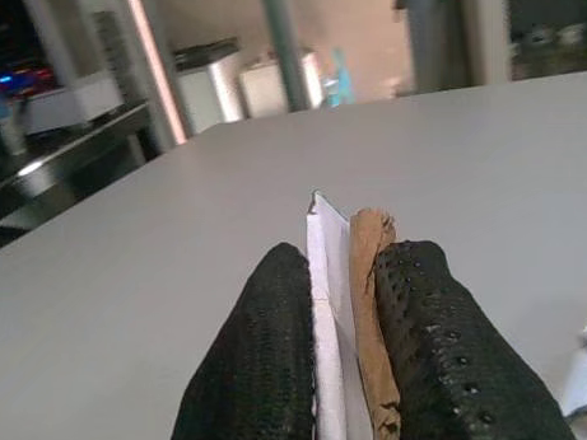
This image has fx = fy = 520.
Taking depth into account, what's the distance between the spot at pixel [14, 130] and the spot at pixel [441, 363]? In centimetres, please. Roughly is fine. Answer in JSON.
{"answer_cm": 120}
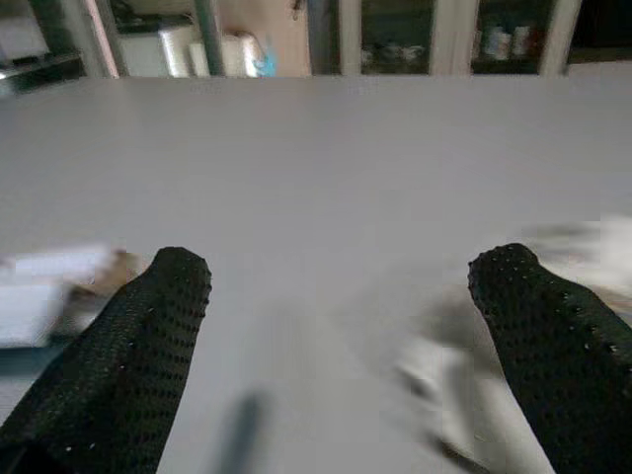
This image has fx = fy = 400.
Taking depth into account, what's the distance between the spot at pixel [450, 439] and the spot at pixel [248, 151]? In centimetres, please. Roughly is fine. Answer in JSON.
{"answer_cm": 32}
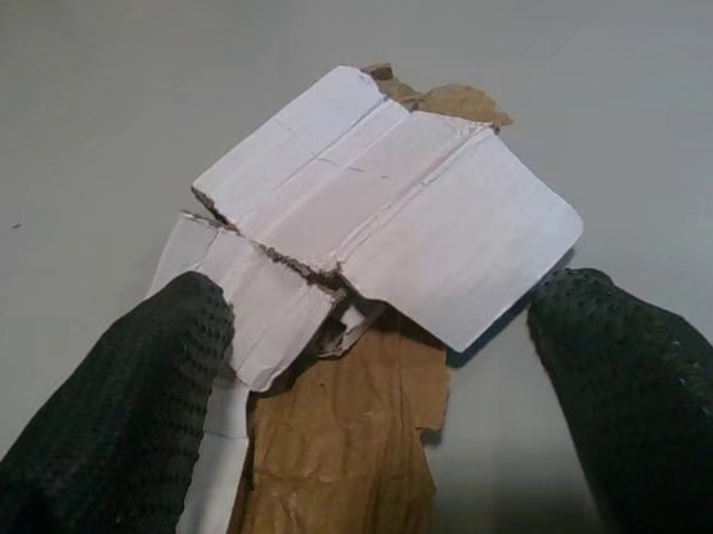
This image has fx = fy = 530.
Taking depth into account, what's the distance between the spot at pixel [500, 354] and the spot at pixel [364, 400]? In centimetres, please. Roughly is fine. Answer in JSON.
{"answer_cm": 3}
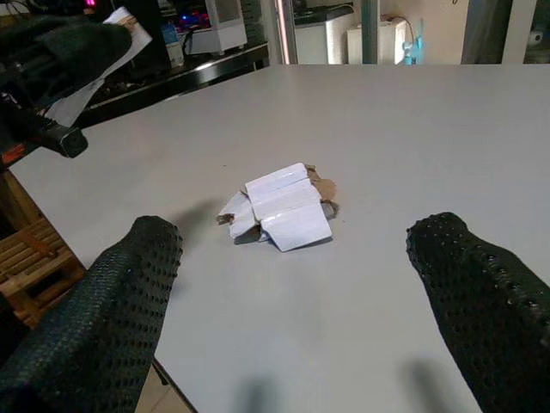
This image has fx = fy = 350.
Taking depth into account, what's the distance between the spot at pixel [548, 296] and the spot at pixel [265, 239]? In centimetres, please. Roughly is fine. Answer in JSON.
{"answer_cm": 22}
